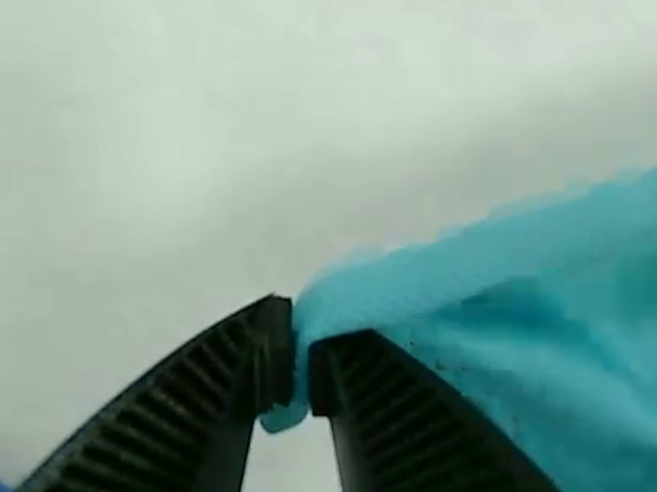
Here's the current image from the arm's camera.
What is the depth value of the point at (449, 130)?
18.6 cm
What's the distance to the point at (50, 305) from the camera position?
21.9 cm
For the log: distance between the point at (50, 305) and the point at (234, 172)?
7.1 cm
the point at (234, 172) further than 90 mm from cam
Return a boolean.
True
